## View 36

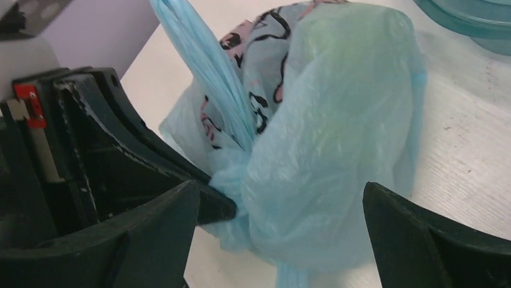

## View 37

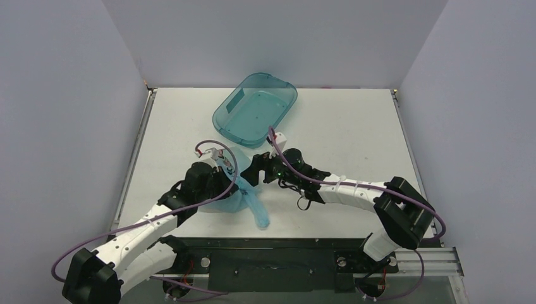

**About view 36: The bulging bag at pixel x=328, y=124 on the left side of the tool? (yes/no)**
No.

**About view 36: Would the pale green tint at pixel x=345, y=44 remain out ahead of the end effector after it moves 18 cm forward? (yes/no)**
No.

